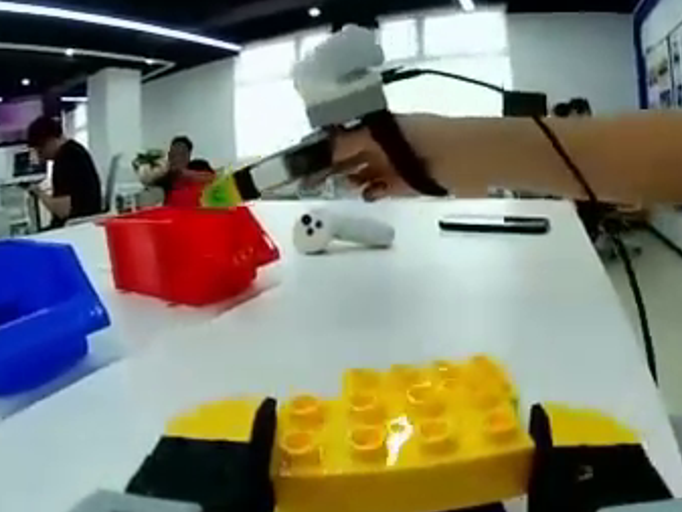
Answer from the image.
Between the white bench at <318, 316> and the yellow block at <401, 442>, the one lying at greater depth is the white bench.
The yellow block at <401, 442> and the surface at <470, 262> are 39 cm apart.
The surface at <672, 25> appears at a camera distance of 229 cm.
